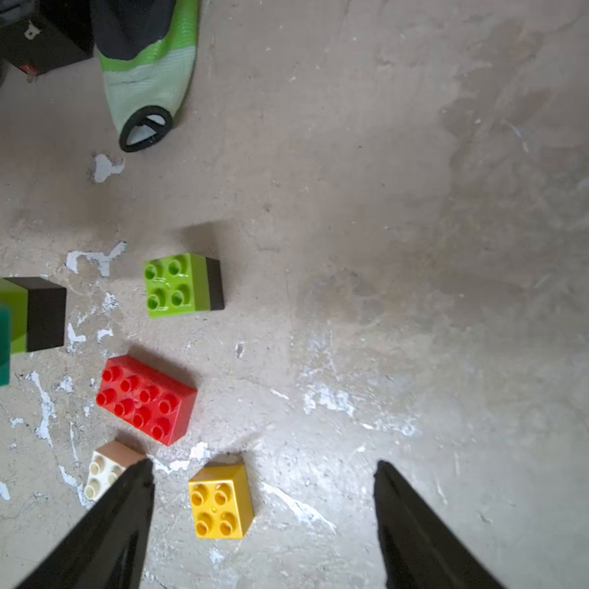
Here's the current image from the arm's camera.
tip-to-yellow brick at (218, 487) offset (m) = left: 0.02, then down: 0.10, then forward: 0.07
